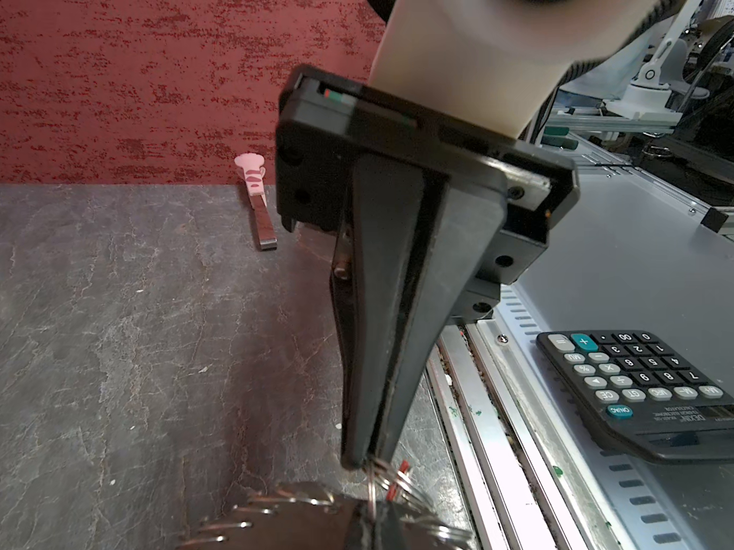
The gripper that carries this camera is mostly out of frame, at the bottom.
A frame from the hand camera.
1. Before grasping the calculator at (656, 411), does the gripper need to go left? True or false?
False
2. Checking: how far is the calculator at (656, 411) from my camera right now?
About 25.7 cm
